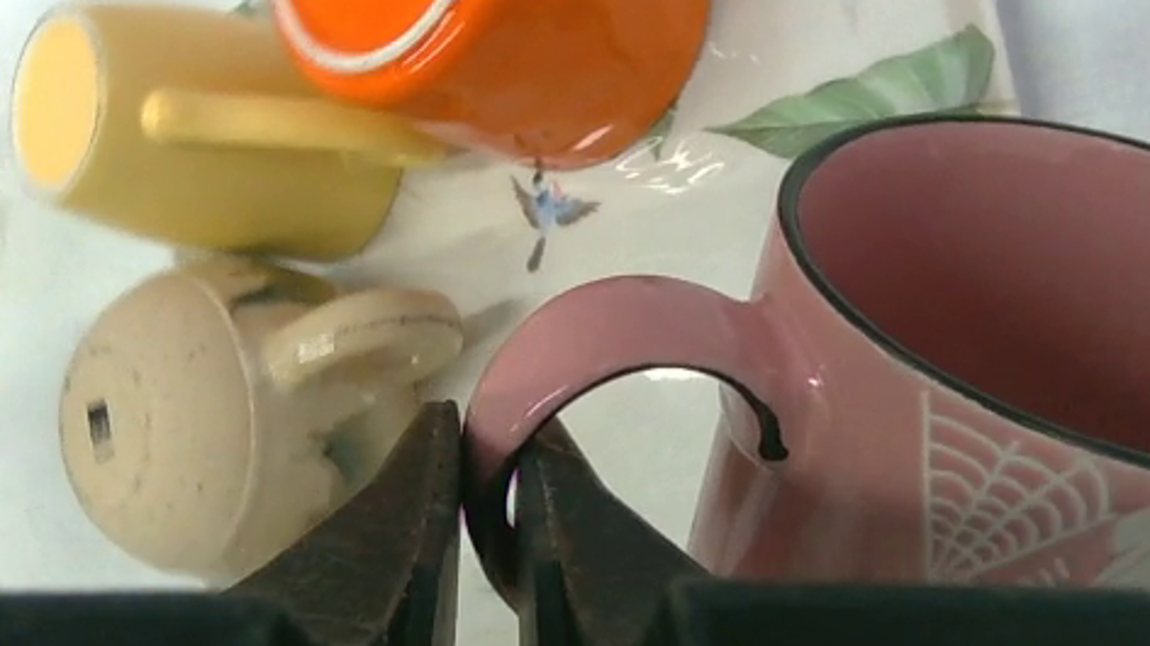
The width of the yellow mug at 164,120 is 7.1 cm.
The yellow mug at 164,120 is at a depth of 26.1 cm.
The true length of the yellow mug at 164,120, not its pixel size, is 12.9 cm.
